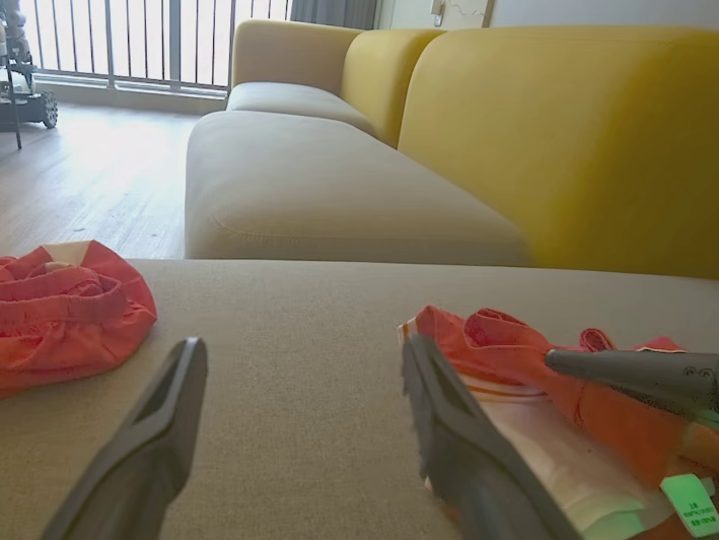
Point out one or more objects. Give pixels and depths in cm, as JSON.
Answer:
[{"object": "yellow backrest", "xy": [596, 134], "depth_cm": 82.9}]

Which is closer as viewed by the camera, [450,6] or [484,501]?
[484,501]

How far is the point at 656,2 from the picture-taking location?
3.838 ft

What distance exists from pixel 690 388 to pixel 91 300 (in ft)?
1.109

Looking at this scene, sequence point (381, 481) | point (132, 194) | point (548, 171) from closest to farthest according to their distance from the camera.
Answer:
1. point (381, 481)
2. point (548, 171)
3. point (132, 194)

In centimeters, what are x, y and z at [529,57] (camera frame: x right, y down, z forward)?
(33.7, -42.4, 106.3)

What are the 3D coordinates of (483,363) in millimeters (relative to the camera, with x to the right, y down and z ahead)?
(76, 59, 316)

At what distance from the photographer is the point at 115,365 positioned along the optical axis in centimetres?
31.2

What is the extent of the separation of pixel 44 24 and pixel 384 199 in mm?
3747

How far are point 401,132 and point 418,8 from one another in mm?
1259

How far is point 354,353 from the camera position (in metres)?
0.371

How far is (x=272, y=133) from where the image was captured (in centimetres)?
132.9

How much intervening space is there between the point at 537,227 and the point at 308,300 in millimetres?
631

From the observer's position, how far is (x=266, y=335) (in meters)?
0.378

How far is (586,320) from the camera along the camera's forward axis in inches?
19.09

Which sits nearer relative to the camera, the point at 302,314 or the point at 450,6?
the point at 302,314

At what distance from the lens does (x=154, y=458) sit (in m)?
0.070

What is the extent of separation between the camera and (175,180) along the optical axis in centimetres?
207.7
